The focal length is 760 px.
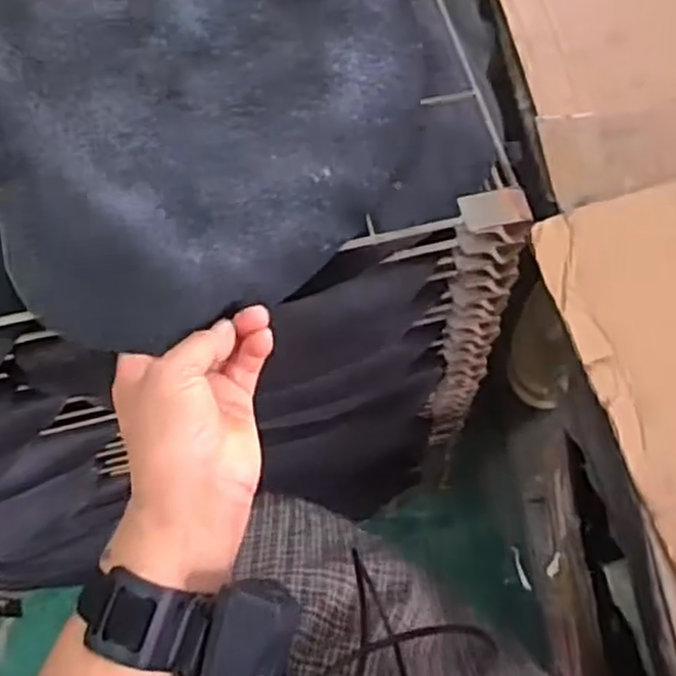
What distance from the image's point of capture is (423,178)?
1.632 ft

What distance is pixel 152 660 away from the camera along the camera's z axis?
0.34 meters

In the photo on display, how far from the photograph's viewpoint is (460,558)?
1.43 metres

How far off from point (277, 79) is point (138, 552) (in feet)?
1.06

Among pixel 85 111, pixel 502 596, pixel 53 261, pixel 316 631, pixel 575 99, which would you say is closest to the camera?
pixel 53 261

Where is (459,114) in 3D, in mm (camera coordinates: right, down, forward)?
(83, -155, 521)

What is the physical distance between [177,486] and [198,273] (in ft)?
0.44

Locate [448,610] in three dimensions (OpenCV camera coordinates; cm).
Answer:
(12.6, 30.9, 89.5)

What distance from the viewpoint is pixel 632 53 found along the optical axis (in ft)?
2.80

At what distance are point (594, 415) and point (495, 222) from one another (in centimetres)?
33.4

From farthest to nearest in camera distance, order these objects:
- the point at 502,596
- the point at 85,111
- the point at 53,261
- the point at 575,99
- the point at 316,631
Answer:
the point at 502,596 > the point at 575,99 > the point at 316,631 > the point at 85,111 > the point at 53,261

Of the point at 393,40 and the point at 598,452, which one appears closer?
the point at 393,40

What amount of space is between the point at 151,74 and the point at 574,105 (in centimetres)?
51.2

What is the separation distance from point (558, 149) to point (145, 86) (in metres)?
0.47

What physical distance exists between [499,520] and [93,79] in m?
1.14

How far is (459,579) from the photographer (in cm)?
140.7

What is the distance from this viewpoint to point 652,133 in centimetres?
78.9

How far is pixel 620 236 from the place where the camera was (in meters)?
0.75

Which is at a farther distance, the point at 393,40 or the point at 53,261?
the point at 393,40

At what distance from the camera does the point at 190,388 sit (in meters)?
0.37

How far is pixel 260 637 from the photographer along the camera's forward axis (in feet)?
1.11

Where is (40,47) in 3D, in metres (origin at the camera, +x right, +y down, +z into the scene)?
(-0.210, -0.205, 0.524)

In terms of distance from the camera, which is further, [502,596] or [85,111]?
[502,596]
